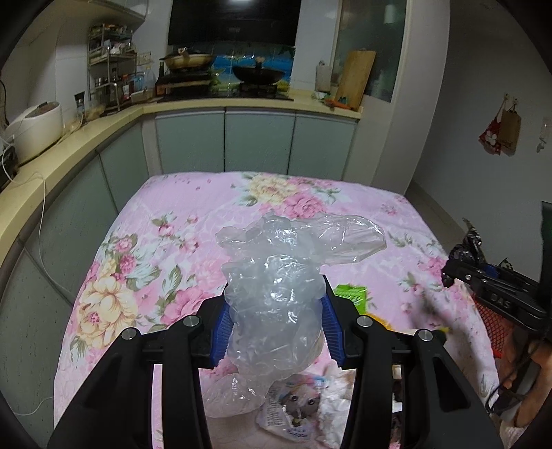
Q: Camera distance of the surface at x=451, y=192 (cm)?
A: 164.2 centimetres
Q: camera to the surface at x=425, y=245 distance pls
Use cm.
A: 35.7 centimetres
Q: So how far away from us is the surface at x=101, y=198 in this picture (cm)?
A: 54.8 centimetres
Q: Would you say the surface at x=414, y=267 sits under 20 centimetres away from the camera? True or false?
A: false
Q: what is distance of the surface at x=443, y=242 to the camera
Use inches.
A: 58.2 inches
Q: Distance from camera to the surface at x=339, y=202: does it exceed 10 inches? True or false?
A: true
